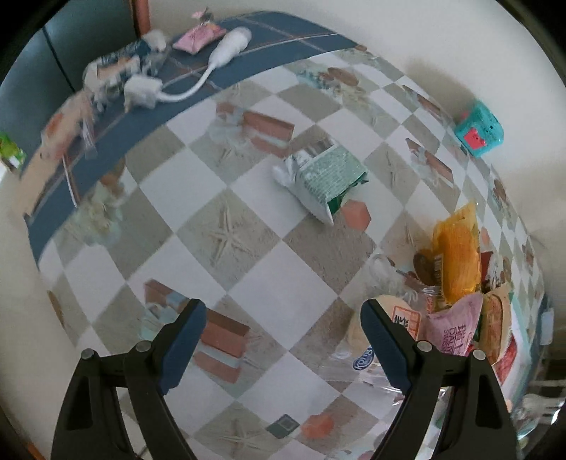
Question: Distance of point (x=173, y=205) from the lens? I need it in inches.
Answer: 6.8

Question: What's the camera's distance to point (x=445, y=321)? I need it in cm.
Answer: 11.5

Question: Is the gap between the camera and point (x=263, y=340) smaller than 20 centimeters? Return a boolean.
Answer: true

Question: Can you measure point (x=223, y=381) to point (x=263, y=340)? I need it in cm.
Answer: 5.0

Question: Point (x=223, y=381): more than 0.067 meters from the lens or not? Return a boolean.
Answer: true

